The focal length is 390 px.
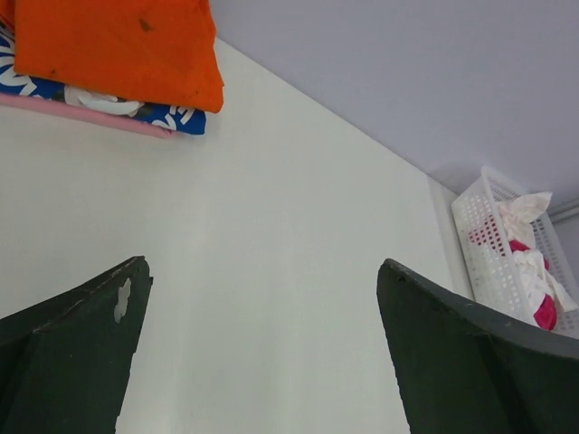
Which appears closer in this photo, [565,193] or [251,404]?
[251,404]

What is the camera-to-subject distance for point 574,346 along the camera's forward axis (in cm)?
7.3

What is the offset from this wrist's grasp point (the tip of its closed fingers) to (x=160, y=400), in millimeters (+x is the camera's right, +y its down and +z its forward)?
(-109, 152, 204)

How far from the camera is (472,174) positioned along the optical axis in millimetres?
883

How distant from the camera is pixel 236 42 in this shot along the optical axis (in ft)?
2.108

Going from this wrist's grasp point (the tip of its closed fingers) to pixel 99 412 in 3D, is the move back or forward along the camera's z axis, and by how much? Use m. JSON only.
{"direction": "back", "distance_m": 0.047}

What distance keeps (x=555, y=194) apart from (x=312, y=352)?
0.759 m

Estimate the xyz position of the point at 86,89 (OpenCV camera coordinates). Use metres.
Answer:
(-0.208, -0.131, 0.383)

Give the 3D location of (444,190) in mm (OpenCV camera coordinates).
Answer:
(346, -60, 905)

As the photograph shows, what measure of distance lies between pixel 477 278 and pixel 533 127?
0.305m

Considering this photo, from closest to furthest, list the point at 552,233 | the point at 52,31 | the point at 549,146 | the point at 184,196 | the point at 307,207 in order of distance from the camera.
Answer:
the point at 52,31 < the point at 184,196 < the point at 307,207 < the point at 549,146 < the point at 552,233

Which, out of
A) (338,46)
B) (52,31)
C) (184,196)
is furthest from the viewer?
(338,46)

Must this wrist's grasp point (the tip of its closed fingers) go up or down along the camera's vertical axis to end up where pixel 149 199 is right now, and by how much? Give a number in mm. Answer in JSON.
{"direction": "up", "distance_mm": 39}

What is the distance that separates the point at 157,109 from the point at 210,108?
0.200ft

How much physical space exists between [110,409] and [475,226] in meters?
0.818

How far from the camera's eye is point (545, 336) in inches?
3.20

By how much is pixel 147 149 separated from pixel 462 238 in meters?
0.659

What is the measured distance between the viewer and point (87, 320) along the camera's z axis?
0.308ft

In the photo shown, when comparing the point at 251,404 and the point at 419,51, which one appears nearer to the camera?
the point at 251,404

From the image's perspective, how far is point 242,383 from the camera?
1.347ft

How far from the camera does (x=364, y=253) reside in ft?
2.070

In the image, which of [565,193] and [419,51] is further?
[565,193]

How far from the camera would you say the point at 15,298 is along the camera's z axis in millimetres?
314

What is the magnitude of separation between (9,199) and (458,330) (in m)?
0.394

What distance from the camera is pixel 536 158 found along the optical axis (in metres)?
0.836

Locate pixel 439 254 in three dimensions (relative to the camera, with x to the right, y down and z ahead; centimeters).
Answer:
(28.6, 7.2, 77.5)

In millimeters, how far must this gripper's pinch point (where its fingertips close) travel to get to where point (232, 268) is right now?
323
